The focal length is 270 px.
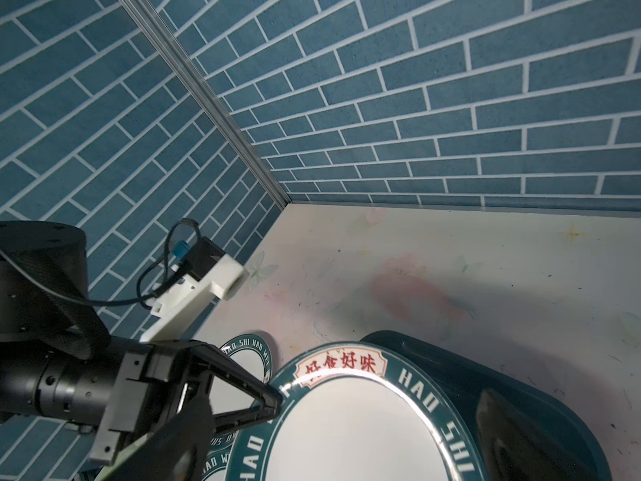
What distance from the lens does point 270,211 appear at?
85.5cm

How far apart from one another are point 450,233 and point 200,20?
0.59 meters

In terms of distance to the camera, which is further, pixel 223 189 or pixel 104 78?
pixel 223 189

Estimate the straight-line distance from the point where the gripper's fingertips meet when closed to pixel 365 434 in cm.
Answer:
12.7

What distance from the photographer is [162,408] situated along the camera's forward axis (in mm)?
179

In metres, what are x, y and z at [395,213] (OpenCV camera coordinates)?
(0.163, -0.052, 0.571)

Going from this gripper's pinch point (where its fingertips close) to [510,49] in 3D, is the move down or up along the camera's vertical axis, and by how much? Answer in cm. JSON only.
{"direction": "up", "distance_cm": 26.7}

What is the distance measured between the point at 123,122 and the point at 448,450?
718 millimetres

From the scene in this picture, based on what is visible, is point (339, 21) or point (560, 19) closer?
point (560, 19)

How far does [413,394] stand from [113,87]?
0.71m

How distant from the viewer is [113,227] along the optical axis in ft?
1.91

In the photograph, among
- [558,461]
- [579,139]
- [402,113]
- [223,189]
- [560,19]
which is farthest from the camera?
[223,189]

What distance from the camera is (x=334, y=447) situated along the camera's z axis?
0.20 metres

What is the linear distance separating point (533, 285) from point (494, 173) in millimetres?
185

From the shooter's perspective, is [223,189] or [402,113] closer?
[402,113]

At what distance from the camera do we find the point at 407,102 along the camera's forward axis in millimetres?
429

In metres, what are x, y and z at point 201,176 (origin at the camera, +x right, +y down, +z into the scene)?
(-0.289, -0.145, 0.696)

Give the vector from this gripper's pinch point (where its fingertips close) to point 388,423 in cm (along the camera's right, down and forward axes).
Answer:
(4.3, 6.8, 9.3)

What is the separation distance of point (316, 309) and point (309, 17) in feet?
1.47

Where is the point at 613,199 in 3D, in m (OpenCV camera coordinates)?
(0.426, -0.057, 0.363)

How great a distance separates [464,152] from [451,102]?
0.08 m

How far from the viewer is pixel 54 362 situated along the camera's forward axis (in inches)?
7.15

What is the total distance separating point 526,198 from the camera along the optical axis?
0.44 m

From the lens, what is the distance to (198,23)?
0.55 meters

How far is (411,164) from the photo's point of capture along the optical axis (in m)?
0.52

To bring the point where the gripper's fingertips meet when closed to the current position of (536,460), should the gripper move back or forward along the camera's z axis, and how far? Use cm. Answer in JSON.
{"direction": "back", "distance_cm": 3.3}

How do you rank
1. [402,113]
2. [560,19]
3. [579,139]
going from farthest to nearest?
[402,113] > [579,139] > [560,19]
